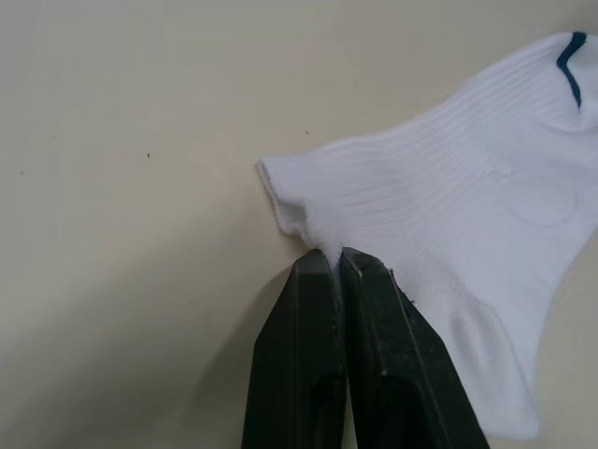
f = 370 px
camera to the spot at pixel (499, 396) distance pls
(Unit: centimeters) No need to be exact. Roughly 9 centimeters.
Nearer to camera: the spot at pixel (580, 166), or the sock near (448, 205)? That's the sock near (448, 205).
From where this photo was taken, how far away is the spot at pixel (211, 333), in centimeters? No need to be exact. Close to 9 centimeters.
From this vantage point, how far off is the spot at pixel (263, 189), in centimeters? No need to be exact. Maybe 11 centimeters.
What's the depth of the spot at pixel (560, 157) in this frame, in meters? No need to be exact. Somewhere near 0.15 meters.
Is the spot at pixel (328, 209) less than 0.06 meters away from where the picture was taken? Nope
